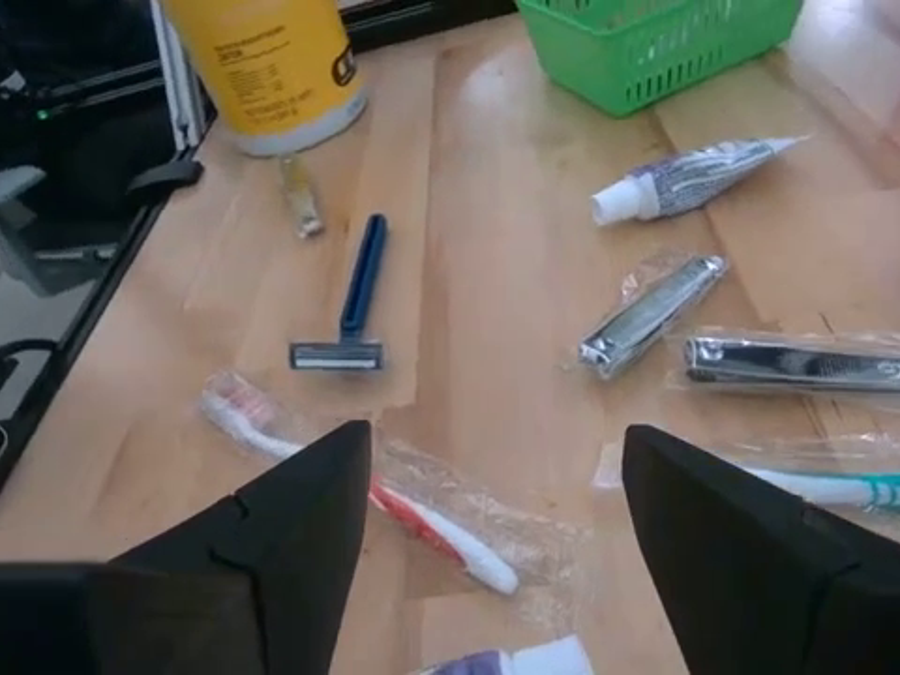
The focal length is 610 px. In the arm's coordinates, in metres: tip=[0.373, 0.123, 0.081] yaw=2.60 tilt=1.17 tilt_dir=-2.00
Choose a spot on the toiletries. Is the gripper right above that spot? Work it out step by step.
Toiletries: pixel (769, 360)
Going straight down, the gripper lands at: (573, 632)
Error right in the picture: about 0.079 m
Error up in the picture: about 0.077 m
Picture right, in the arm's axes = (cos(yaw), sin(yaw)) = (cos(2.60), sin(2.60)) = (-0.857, 0.516)
Picture up, in the arm's axes = (-sin(yaw), cos(yaw)) = (-0.516, -0.857)
Move = error right * picture right + error up * picture up = 0.079 * (-0.857, 0.516) + 0.077 * (-0.516, -0.857) = (-0.107, -0.025) m
New position = tip + move = (0.373, 0.123) + (-0.107, -0.025) = (0.266, 0.098) m
Length of the move = sqrt((-0.107)^2 + (-0.025)^2) = 0.110 m
Lined up (within 0.02 m)? 0.110 >= 0.02, so no
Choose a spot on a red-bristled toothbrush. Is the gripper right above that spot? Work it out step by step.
Red-bristled toothbrush: pixel (435, 531)
Going straight down, the gripper lands at: (573, 632)
Error right in the picture: about -0.038 m
Error up in the picture: about 0.031 m
Picture right, in the arm's axes = (cos(yaw), sin(yaw)) = (cos(2.60), sin(2.60)) = (-0.857, 0.516)
Picture up, in the arm's axes = (-sin(yaw), cos(yaw)) = (-0.516, -0.857)
Move = error right * picture right + error up * picture up = -0.038 * (-0.857, 0.516) + 0.031 * (-0.516, -0.857) = (0.017, -0.046) m
New position = tip + move = (0.373, 0.123) + (0.017, -0.046) = (0.390, 0.077) m
Length of the move = sqrt(0.017^2 + (-0.046)^2) = 0.049 m
Lined up (within 0.02 m)? 0.049 >= 0.02, so no
